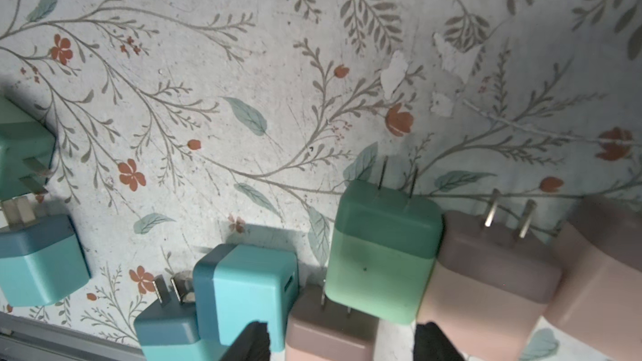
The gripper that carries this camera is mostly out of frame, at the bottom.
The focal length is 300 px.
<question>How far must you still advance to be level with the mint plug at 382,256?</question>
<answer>3.1 centimetres</answer>
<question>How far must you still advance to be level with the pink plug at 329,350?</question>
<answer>2.4 centimetres</answer>
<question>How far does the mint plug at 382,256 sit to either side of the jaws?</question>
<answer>1.3 centimetres to the right</answer>
